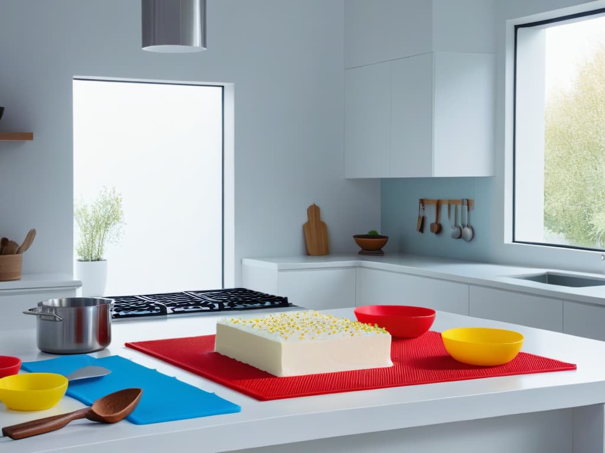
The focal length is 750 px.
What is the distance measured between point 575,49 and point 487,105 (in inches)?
25.0

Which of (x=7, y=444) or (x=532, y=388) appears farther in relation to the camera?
(x=532, y=388)

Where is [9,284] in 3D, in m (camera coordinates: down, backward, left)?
(0.31, -3.99, 1.56)

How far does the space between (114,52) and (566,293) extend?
10.2 feet

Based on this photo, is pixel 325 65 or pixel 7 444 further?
pixel 325 65

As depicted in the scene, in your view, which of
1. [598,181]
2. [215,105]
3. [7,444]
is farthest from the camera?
[215,105]

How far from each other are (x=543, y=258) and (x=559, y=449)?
9.23 feet

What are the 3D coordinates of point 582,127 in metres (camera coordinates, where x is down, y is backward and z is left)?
(-0.57, -4.30, -1.61)

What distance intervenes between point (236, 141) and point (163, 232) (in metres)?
0.81

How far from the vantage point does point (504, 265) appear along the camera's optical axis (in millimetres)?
4641

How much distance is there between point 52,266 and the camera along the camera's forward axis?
182 inches

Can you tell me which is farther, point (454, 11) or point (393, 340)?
point (454, 11)

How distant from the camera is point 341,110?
555 centimetres

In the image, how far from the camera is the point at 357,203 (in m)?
5.71

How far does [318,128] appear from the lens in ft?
18.0

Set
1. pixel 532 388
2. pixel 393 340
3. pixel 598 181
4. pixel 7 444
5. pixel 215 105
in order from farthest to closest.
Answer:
1. pixel 215 105
2. pixel 598 181
3. pixel 393 340
4. pixel 532 388
5. pixel 7 444

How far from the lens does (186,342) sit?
81.8 inches

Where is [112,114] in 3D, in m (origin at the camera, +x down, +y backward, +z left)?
(-0.73, -4.88, 1.23)

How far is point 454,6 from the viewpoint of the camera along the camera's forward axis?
465 cm

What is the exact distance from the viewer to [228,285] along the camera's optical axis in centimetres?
529

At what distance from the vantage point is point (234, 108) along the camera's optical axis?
5176 millimetres

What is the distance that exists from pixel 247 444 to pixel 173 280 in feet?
12.4

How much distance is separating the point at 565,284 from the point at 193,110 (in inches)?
106
